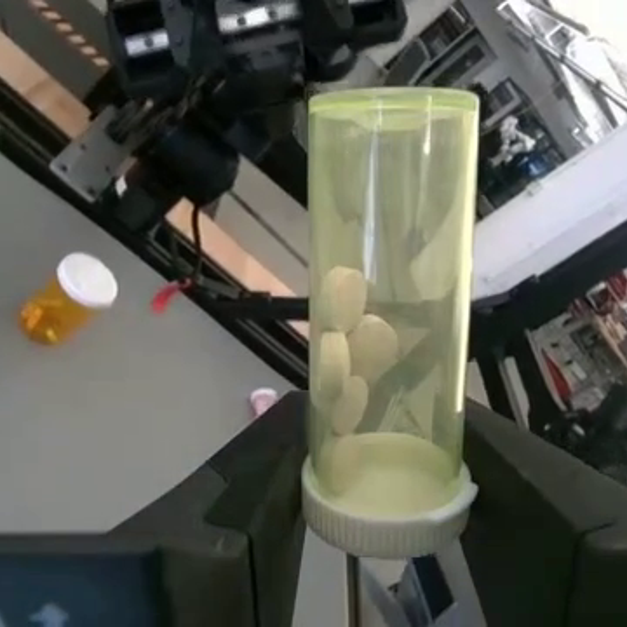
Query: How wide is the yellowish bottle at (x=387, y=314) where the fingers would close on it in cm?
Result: 2.3
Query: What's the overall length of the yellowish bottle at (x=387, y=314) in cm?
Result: 6.3
